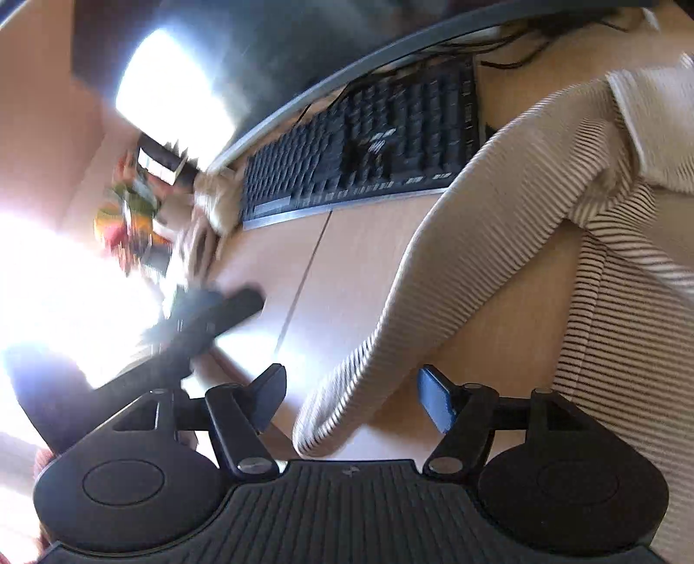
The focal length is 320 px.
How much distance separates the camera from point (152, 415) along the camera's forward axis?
6.6 centimetres

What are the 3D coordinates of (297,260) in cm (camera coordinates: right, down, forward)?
(-7.5, -3.3, 41.3)

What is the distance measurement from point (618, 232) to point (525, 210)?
0.065 metres

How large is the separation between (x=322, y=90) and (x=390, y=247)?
190mm

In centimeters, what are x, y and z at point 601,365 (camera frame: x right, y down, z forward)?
(14.5, 4.7, 14.0)

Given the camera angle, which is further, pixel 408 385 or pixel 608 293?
pixel 408 385

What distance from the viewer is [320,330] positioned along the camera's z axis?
0.332 metres

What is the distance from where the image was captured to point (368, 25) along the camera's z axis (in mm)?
204

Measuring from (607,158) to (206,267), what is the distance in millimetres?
722

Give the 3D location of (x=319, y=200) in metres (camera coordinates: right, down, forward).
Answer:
(-0.043, -0.103, 0.375)

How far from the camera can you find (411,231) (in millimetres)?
290

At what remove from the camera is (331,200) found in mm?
355

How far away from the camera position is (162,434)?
0.184ft

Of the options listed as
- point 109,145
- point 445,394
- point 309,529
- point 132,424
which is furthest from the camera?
point 109,145

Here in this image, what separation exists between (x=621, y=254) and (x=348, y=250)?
266mm

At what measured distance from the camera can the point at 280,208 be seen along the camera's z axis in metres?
0.450

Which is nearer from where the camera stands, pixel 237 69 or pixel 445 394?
pixel 445 394

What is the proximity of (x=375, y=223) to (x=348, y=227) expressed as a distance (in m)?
0.042

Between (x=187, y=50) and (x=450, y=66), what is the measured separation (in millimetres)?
324

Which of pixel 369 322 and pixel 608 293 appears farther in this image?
pixel 369 322

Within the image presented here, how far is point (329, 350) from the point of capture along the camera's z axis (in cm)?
31.1

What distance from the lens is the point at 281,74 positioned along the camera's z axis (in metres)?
0.295

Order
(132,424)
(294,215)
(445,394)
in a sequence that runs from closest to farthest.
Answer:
(132,424), (445,394), (294,215)
